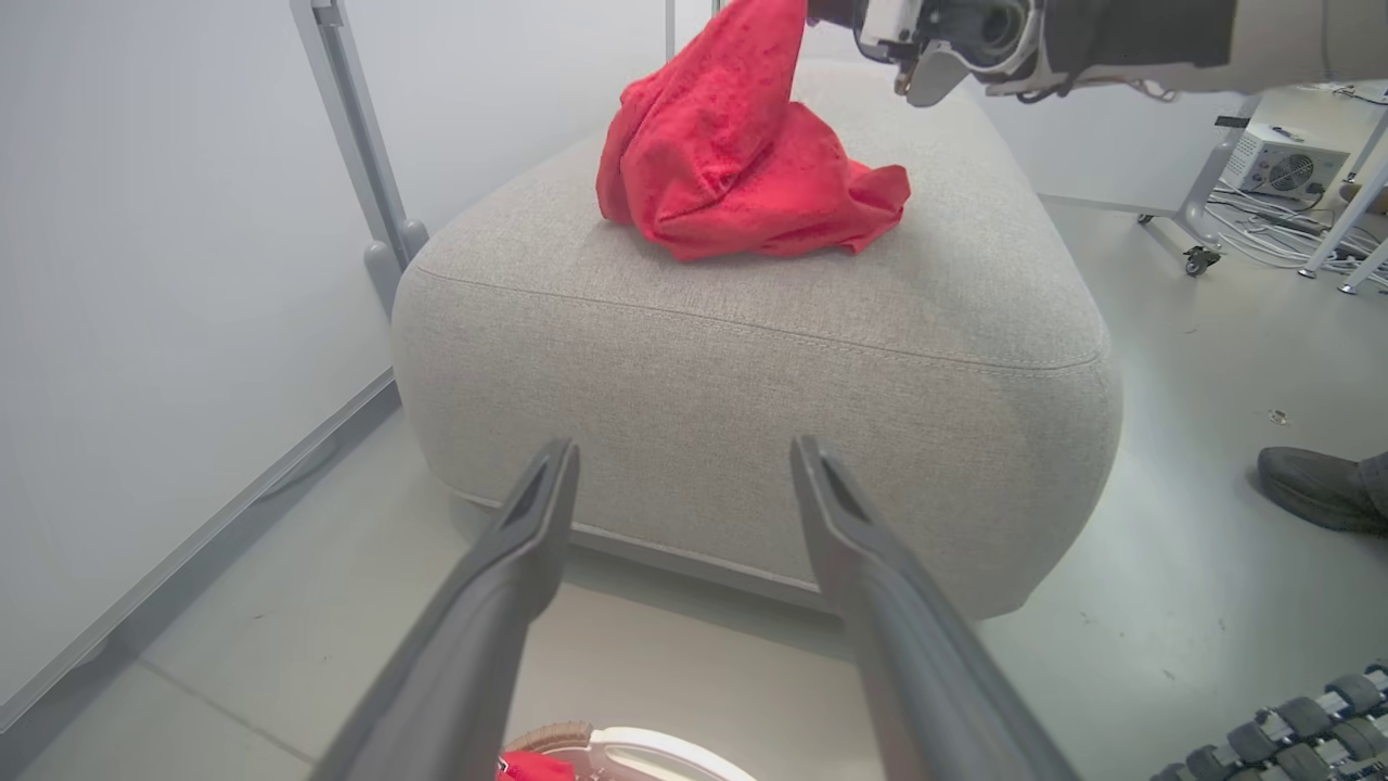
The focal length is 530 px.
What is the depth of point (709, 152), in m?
0.32
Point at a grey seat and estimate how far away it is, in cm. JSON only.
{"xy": [758, 369], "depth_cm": 33.6}
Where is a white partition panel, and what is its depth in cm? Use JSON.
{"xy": [163, 270], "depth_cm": 44.9}
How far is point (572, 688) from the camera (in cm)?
48.8
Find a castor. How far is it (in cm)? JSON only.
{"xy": [1197, 261], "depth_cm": 112.6}
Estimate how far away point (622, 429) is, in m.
0.38
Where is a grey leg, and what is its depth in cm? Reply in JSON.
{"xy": [369, 195], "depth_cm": 64.7}
